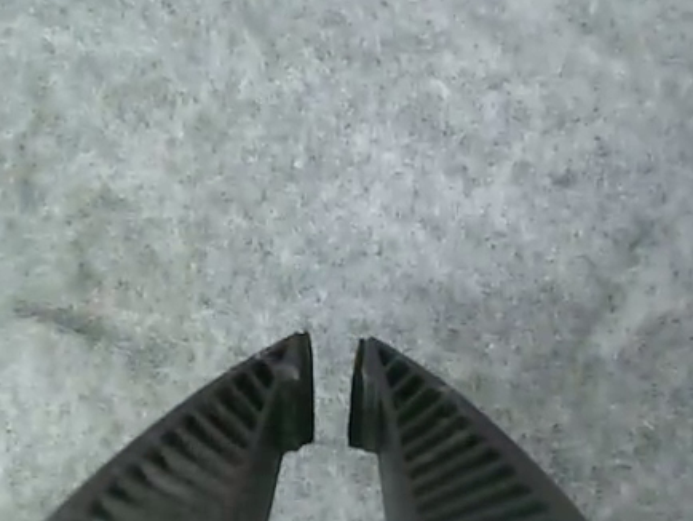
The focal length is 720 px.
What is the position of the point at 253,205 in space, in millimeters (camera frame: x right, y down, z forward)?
(-22, -13, 167)

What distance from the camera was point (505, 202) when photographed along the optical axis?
16.4cm

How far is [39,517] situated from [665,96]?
16.9cm

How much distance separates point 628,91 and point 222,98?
0.316 ft

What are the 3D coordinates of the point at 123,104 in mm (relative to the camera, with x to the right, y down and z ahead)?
(-53, -37, 173)

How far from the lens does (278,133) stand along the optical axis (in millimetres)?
170

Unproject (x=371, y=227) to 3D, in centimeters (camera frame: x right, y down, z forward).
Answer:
(0.6, -0.8, 16.5)

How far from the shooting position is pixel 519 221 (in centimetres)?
16.3

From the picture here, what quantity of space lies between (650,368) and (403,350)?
0.177ft

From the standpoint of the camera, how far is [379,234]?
0.539 ft

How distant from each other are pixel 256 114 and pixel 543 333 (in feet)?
0.274

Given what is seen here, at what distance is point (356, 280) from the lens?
16.2 cm

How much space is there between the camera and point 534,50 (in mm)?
171

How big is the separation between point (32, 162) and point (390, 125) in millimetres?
84

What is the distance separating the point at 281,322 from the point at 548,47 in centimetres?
9.1

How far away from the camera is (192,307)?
0.163 m

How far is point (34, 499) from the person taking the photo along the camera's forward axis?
0.513 feet

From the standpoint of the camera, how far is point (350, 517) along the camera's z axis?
0.152 meters
